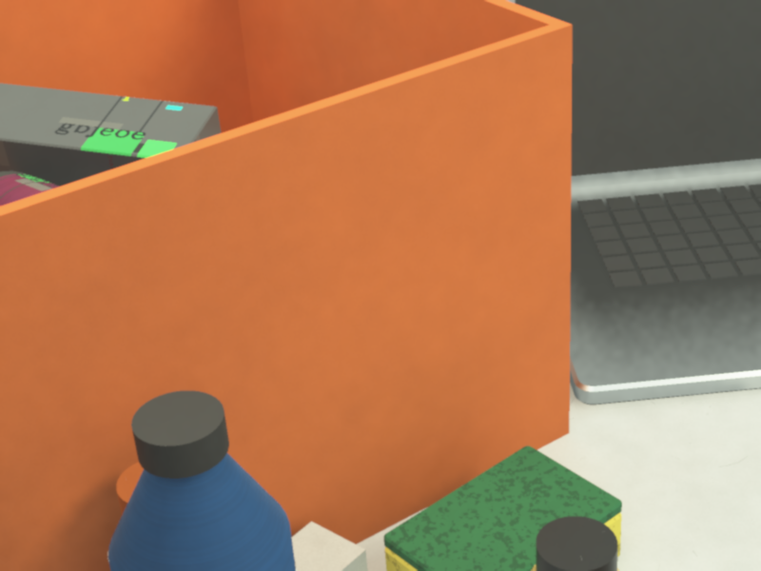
Which of these two is further from the camera: pixel (717,14), pixel (602,385)?
Answer: Pixel (717,14)
Is the distance from the camera to pixel (146,386) greater than the distance to pixel (138,530)?
Answer: Yes
Measure pixel (602,385) to pixel (132,211), straight line.
Answer: 31.0 cm
between pixel (132,211) and pixel (468,550) which is further from camera
Answer: Pixel (468,550)
Please tell me the depth of pixel (10,265) as seen from the camera.
Answer: 46.7 cm
How far are pixel (717,14) and pixel (146,386) from each other?
Answer: 50.9 cm
